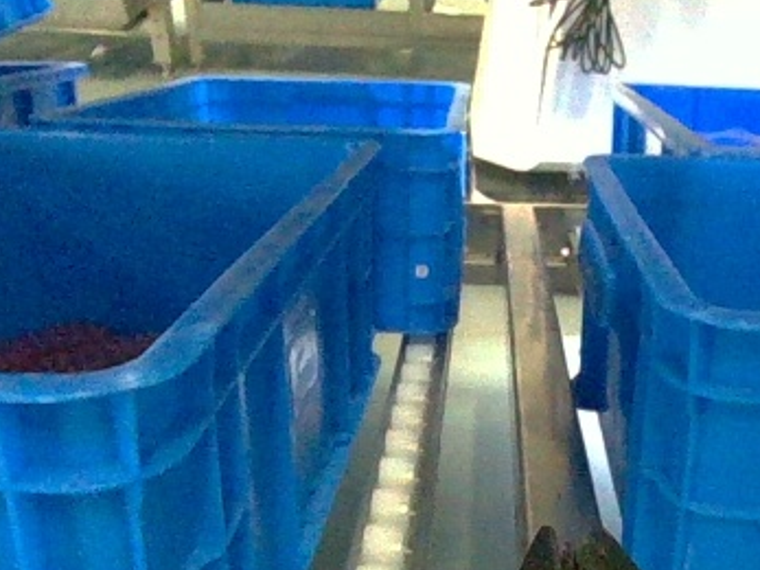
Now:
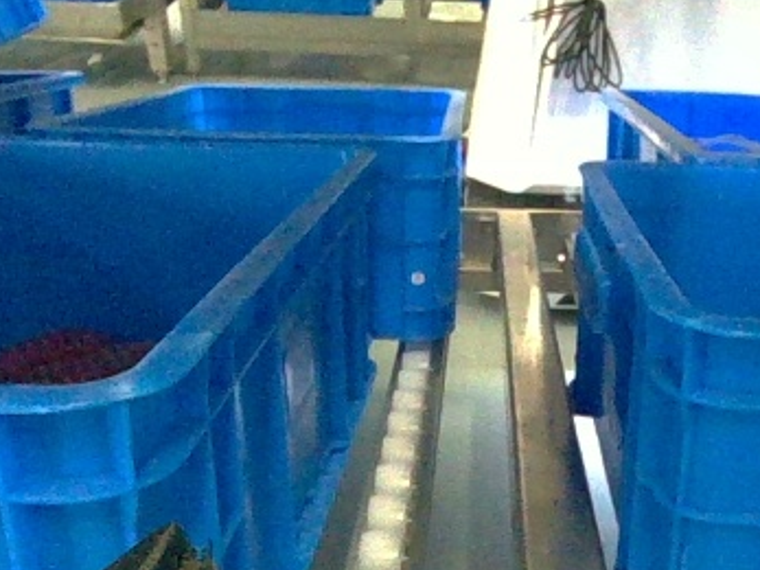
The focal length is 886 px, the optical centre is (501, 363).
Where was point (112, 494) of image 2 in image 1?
[117, 484]
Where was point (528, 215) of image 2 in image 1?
[532, 209]
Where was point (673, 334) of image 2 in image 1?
[679, 327]
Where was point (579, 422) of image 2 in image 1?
[583, 415]
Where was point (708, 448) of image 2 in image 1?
[714, 442]
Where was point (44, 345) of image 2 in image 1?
[48, 336]
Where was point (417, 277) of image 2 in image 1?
[421, 270]
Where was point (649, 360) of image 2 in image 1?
[655, 354]
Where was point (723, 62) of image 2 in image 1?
[729, 56]
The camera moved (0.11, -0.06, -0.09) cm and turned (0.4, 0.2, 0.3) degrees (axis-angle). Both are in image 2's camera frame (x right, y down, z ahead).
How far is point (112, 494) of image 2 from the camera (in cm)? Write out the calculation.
Same point in image 1: (117, 484)
Lens distortion: small
Without the rotation = (117, 484) rotated by (-0.4, -0.2, -0.3) degrees = (114, 493)
Parallax in x = 114 − 112 = 2 px, too small to triangulate
Depth ≈ 23.0 cm
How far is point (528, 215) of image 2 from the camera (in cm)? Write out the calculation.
Same point in image 1: (532, 209)
Lens distortion: small
Without the rotation = (532, 209) rotated by (-0.4, -0.2, -0.3) degrees = (528, 215)
Parallax in x = 528 − 528 = 0 px, too small to triangulate
Depth ≈ 108.8 cm
